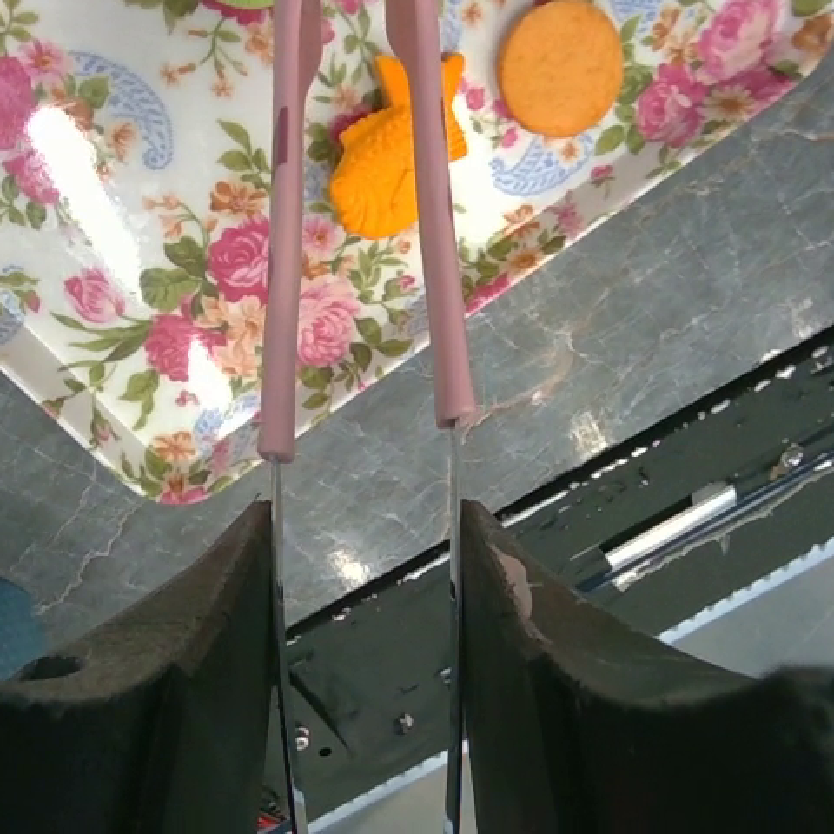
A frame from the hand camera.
Q: Estimate from the photo: is the floral tray located at 25,138 more than 4 in from the gripper's fingertips in a straight line?
A: Yep.
Q: From the camera's view, is my hand to the right of the orange biscuit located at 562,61?
A: Nope.
Q: Does 13 in of forward motion overshoot the orange biscuit, in terms of where the gripper's fingertips end up?
A: Yep.
